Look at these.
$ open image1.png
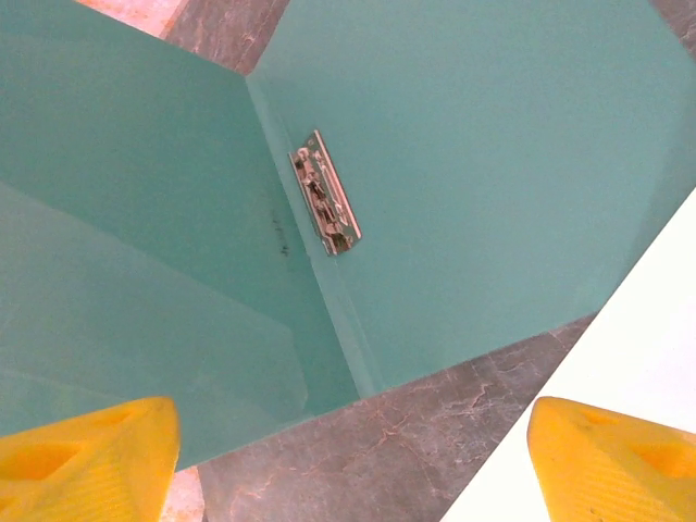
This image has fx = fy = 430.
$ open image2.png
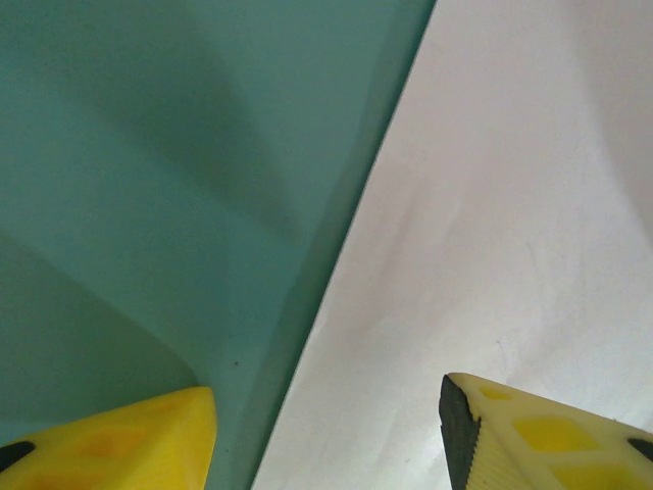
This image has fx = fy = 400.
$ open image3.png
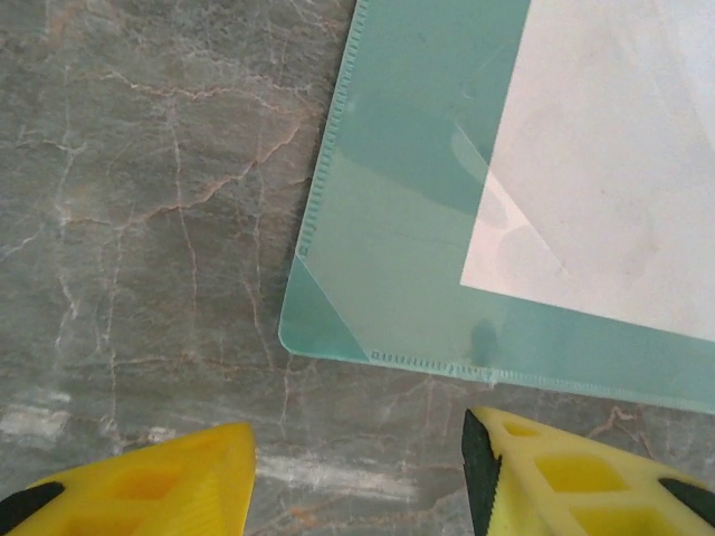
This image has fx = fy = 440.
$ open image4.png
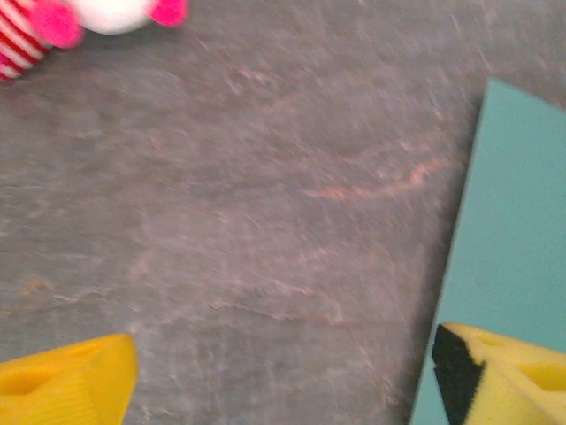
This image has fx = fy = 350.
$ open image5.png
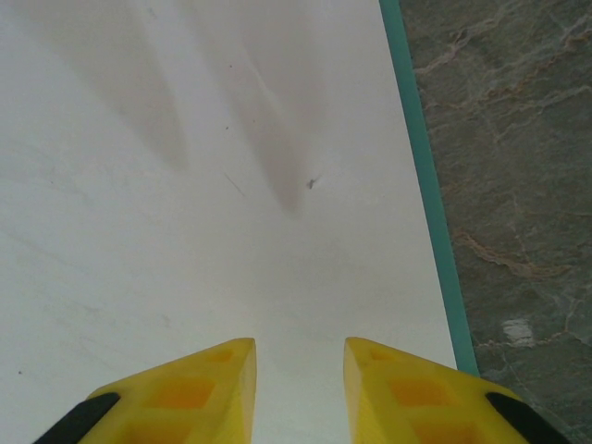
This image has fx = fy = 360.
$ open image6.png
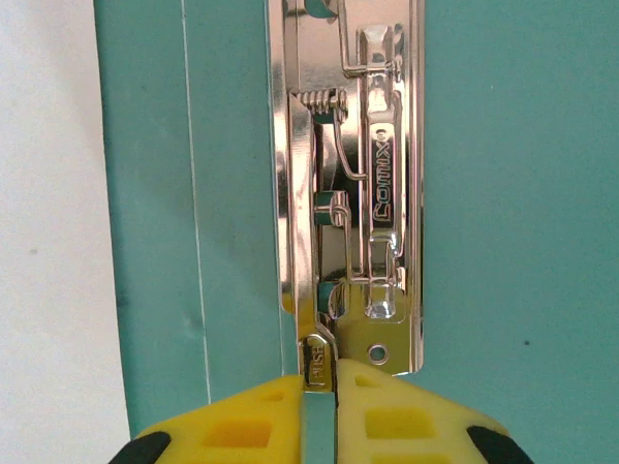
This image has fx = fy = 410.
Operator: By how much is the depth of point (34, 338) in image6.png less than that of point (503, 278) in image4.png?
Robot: 176 mm
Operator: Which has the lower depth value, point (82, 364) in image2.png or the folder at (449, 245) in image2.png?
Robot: point (82, 364) in image2.png
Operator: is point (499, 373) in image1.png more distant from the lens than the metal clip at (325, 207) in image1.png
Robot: no
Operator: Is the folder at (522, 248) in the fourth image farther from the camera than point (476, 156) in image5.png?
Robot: yes
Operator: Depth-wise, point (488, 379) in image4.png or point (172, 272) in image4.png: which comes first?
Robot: point (488, 379) in image4.png
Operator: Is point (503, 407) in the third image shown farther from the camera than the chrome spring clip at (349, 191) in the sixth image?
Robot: yes
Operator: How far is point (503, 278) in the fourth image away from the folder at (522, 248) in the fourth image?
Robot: around 33 mm
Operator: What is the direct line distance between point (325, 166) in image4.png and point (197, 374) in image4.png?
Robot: around 191 mm
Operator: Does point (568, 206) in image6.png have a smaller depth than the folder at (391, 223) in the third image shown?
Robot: yes
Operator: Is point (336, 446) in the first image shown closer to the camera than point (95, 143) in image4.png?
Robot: no
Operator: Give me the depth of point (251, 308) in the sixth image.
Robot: around 102 mm
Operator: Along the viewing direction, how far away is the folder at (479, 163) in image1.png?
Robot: around 242 mm
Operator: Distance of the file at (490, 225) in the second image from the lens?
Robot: around 107 mm
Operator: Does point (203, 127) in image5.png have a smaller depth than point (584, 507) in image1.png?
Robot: no
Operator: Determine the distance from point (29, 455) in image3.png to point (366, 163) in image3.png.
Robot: around 110 mm
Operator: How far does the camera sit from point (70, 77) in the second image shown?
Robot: around 70 mm
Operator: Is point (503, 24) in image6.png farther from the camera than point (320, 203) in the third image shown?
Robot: no
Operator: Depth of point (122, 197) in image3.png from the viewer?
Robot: around 102 mm
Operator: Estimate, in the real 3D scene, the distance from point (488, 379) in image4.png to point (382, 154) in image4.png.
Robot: around 253 mm
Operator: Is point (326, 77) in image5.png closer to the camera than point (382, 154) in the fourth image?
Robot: yes
